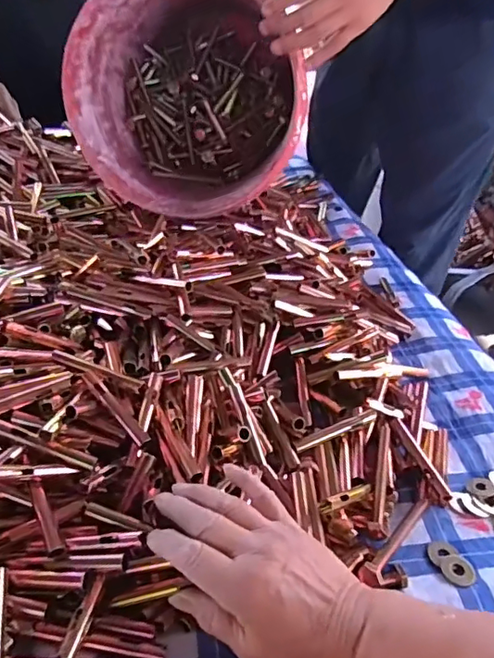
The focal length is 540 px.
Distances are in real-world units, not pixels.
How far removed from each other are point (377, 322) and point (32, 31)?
112.1 cm

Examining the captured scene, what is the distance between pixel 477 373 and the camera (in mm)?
594

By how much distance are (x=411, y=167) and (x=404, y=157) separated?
0.064 feet

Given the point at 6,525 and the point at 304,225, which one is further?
the point at 304,225

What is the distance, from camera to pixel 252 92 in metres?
0.83

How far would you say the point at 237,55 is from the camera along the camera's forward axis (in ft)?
2.79

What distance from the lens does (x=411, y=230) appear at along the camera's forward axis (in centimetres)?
93.7

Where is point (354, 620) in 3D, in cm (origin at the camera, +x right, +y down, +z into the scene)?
(6.3, 17.1, 30.9)

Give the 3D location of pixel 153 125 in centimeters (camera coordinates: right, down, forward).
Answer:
(-14.0, -30.4, 80.5)

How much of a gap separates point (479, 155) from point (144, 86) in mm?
520

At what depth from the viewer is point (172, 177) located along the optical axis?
2.553ft

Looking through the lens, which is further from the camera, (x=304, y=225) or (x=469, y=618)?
(x=304, y=225)

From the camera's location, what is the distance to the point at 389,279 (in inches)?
29.55

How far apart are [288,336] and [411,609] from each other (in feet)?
0.99

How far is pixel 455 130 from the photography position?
0.81m

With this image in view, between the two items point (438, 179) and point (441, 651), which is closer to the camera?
point (441, 651)

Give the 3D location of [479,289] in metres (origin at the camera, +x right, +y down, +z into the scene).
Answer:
(0.708, -0.120, 1.660)

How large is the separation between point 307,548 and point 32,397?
0.23 meters

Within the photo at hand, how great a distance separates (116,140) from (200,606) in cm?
66.1

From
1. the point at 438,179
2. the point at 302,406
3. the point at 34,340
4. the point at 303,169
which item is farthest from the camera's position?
the point at 303,169

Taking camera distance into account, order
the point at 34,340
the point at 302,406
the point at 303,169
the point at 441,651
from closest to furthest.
the point at 441,651 → the point at 34,340 → the point at 302,406 → the point at 303,169

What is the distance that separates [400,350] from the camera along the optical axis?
0.63m

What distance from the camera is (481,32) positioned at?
722 millimetres
